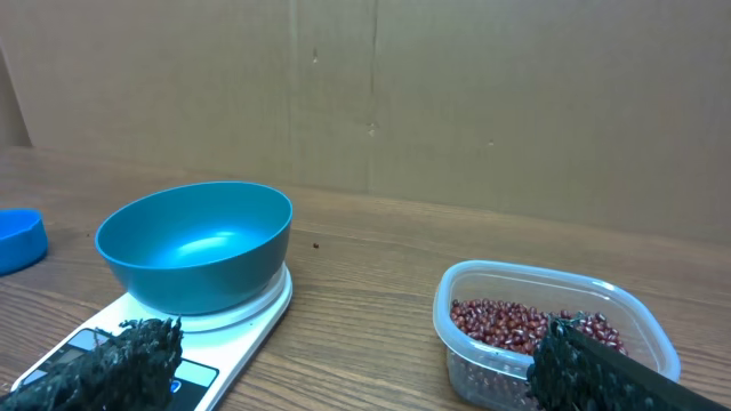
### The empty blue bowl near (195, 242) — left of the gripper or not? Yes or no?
yes

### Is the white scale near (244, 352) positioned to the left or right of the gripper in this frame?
left

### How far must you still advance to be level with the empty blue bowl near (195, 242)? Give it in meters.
0.274 m

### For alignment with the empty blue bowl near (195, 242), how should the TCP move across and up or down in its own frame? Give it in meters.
left by 0.182 m, then down by 0.133 m

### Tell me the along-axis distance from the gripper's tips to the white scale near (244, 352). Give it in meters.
0.150 m

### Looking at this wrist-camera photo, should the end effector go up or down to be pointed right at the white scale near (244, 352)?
down

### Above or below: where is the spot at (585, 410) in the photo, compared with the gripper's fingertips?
below

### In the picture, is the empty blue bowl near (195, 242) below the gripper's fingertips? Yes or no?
no

